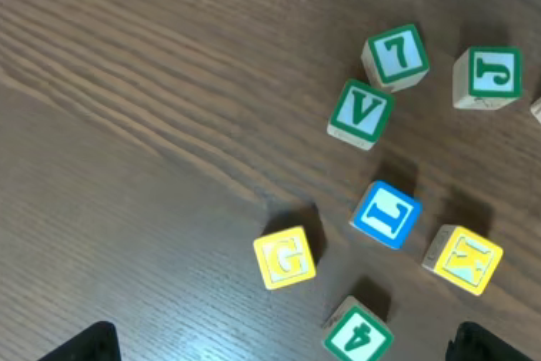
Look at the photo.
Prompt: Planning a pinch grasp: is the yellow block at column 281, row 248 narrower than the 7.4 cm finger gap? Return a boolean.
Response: true

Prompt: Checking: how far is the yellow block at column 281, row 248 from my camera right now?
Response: approximately 26.8 cm

